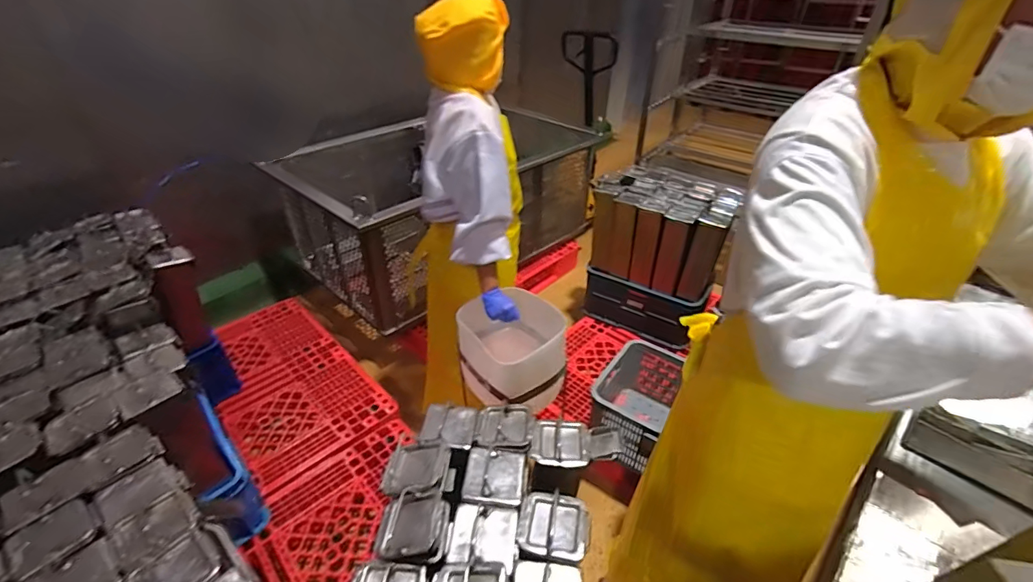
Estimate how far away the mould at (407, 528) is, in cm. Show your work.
Edge pixels: (376, 532), (446, 532)
Actual size ≈ 11.7 cm
Size in pixels = 446 - 376 = 70 px
Focal length ≈ 460 px
Depth = focal length * actual size / size in pixels = 460 * 11.7 / 70 = 76.9 cm
